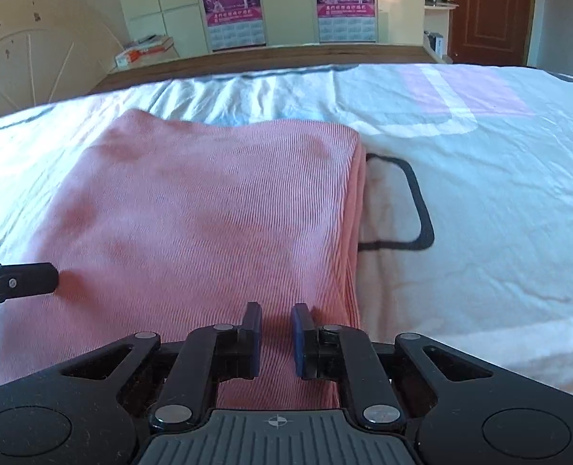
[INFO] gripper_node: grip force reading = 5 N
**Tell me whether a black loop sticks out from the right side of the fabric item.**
Yes, a black loop sticks out from its right side.

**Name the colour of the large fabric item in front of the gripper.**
Dusty pink

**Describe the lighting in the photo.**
Soft and fairly bright

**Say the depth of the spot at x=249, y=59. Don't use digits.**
sixty-five inches

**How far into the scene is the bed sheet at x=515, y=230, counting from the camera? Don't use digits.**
nine inches

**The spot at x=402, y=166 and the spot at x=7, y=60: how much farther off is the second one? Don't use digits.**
thirty-one inches

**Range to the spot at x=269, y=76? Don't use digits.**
eighteen inches

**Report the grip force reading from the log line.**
The grip force reading is 5 N.

